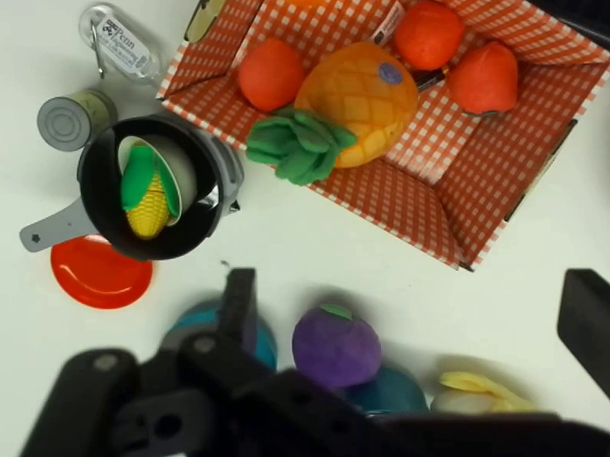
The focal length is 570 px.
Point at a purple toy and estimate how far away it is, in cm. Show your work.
Position in the image: (334, 339)
Edges: (297, 325), (376, 372)
Span in pixels = √((376 − 297)² + (372 − 325)²) = 92 px
Actual span ≈ 8.4 cm
Depth = focal length × actual span ÷ span in pixels = 570 × 8.4 ÷ 92 = 52.0 cm
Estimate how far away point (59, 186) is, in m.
0.524
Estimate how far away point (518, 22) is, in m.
0.388
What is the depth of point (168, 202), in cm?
46.4
